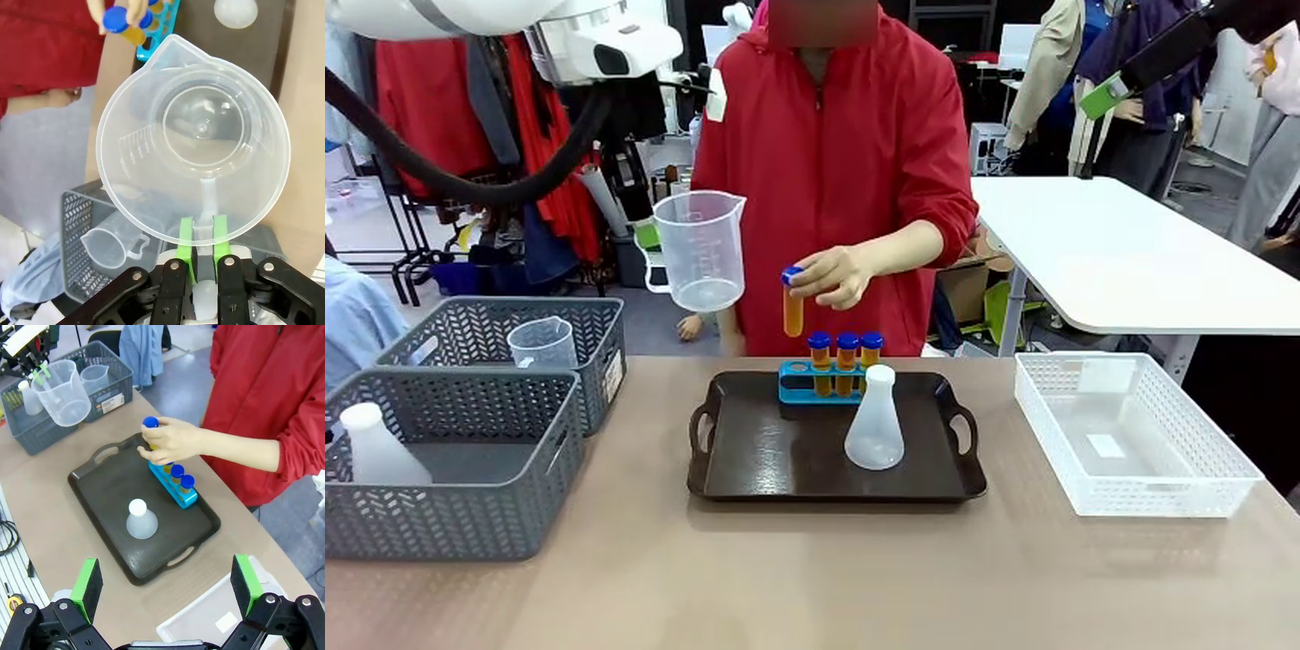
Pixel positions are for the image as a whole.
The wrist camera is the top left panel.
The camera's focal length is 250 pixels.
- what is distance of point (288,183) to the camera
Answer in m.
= 0.454
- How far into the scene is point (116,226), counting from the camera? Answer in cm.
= 48.1
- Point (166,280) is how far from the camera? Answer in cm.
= 9.5
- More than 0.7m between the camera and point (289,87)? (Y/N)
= N
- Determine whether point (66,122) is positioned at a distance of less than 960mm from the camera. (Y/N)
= N
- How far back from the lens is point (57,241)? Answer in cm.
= 149.0
